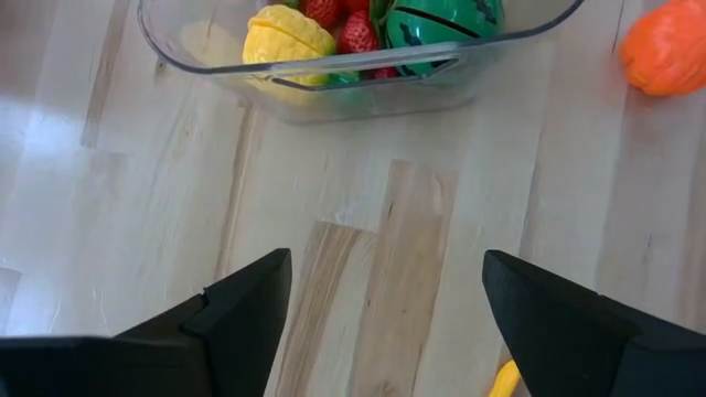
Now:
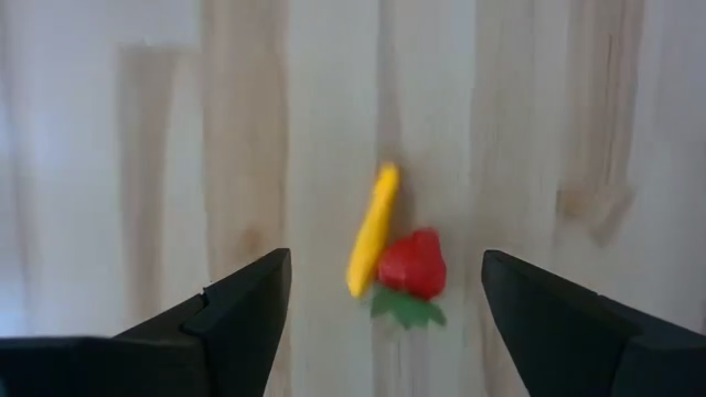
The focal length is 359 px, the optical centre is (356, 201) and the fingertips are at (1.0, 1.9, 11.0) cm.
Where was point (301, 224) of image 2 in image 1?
[434, 380]
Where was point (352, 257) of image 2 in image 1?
out of view
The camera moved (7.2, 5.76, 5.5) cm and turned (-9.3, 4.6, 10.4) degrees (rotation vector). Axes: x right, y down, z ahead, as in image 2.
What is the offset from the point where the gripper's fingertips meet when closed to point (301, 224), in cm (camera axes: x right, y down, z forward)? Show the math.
Same point in image 1: (434, 380)
Lens distortion: small
Without the rotation = (434, 380) rotated by (9.3, -4.6, -10.4) degrees = (424, 297)
Disparity in x = 424 − 301 = 123 px
Pixels from centre = 424 − 356 = 68 px
Depth = (focal length × move right − pixels from centre × move ahead) ÷ disparity = (359 × 7.2 − 68 × 5.5) ÷ 123 = (2584.8 − 374) ÷ 123 = 2210.8 ÷ 123 = 18.0 cm
Right of the camera = (x − centre x) × depth ÷ focal length = (301 − 356) × 18.0 ÷ 359 = -2.8 cm
Down from the camera = (y − centre y) × depth ÷ focal length = (224 − 201) × 18.0 ÷ 359 = 1.2 cm
Offset = (right, down, depth) − fingertips = (-2.8, 1.2, 18.0) − (1.0, 1.9, 11.0) = (-3.8, -0.7, 7.0) cm
Between the fingers? no
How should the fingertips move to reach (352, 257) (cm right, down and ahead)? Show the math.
Same point in image 1: out of view, so can't triangulate
Depth by eye ≈ 17.8 cm
Right of the camera = (x − centre x) × depth ÷ focal length = (352 − 356) × 17.8 ÷ 359 = -0.2 cm
Down from the camera = (y − centre y) × depth ÷ focal length = (257 − 201) × 17.8 ÷ 359 = 2.8 cm
Offset = (right, down, depth) − fingertips = (-0.2, 2.8, 17.8) − (1.0, 1.9, 11.0) = (-1.2, 0.9, 6.8) cm
Between the fingers? no
